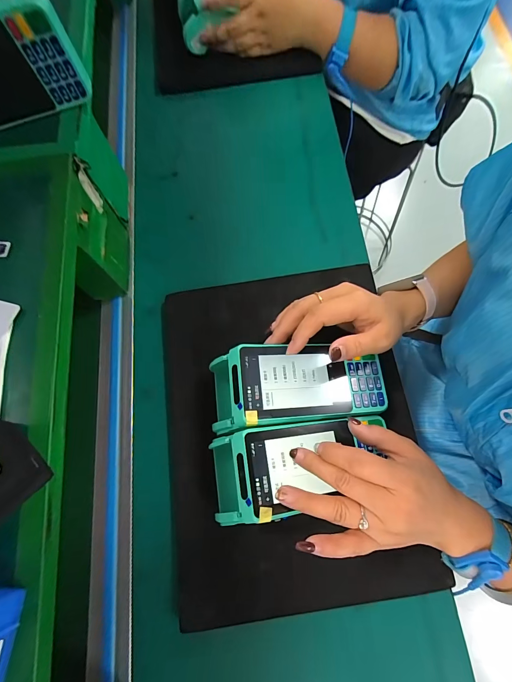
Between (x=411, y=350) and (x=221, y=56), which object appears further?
(x=221, y=56)

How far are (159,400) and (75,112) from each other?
0.322 metres

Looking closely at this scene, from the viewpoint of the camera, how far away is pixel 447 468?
0.316 metres

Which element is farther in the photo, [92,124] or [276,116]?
[276,116]

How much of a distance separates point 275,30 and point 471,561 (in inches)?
28.02

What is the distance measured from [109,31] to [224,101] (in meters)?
0.336

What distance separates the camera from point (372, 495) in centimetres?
19.5

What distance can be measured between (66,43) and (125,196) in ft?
0.473

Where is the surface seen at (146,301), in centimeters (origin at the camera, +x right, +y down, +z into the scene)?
(-12.9, -3.8, 40.6)

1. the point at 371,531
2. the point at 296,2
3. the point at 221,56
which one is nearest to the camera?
the point at 371,531

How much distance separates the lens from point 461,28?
48.4 centimetres

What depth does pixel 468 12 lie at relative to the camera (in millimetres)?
472

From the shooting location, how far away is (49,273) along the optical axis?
0.300m

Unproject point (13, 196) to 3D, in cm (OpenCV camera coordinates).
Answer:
(-21.8, -12.3, 33.5)

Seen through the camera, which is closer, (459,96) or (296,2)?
(296,2)

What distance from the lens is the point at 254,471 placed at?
0.784 ft

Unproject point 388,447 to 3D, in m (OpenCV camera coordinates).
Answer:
(0.111, 0.091, 0.226)

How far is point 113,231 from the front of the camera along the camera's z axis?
411mm

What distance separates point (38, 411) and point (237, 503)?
0.563 feet

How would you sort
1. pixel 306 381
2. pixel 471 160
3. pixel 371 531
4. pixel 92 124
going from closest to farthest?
pixel 371 531 < pixel 306 381 < pixel 92 124 < pixel 471 160

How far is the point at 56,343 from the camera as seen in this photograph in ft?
0.903

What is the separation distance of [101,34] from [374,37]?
498 millimetres

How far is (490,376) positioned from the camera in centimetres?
24.4
